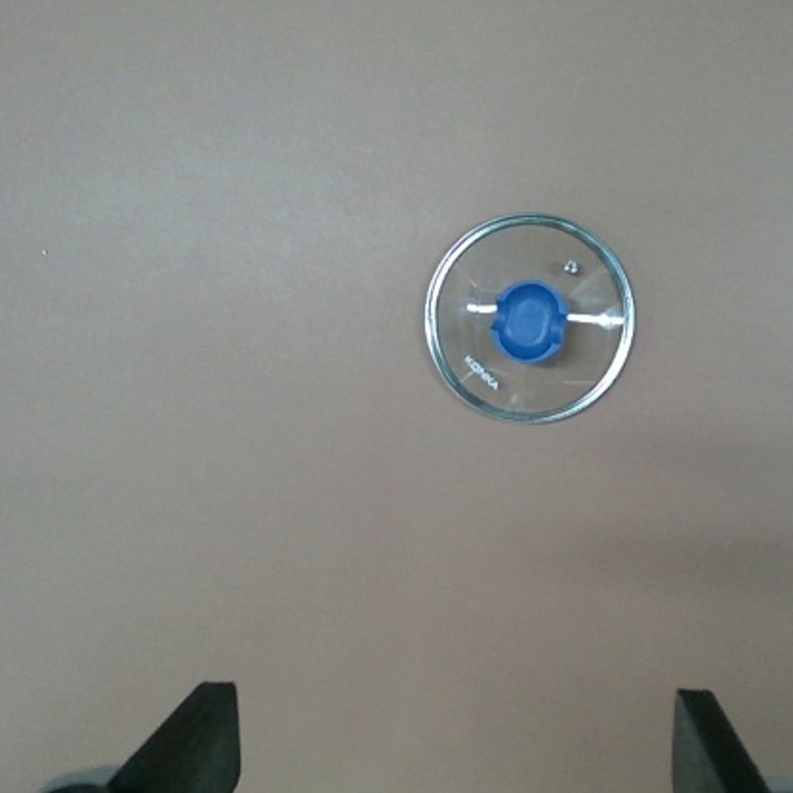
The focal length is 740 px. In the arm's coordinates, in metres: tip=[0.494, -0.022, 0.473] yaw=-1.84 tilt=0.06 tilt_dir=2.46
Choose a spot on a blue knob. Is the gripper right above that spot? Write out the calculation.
Blue knob: at (528, 325)
Going straight down, the gripper lands at: (505, 446)
Offset right in the picture ≈ 0.021 m
Offset up in the picture ≈ 0.101 m
Picture right, in the arm's axes = (cos(yaw), sin(yaw)) = (cos(-1.84), sin(-1.84)) = (-0.266, -0.964)
Picture up, in the arm's axes = (-sin(yaw), cos(yaw)) = (0.964, -0.266)
Move = offset right × picture right + offset up × picture up = 0.021 × (-0.266, -0.964) + 0.101 × (0.964, -0.266) = (0.092, -0.047) m
Target = tip + move = (0.494, -0.022) + (0.092, -0.047) = (0.586, -0.069) m
Length of the move = √(0.092² + (-0.047)²) = 0.103 m
Lined up (within 0.02 m)? 0.103 ≥ 0.02, so no
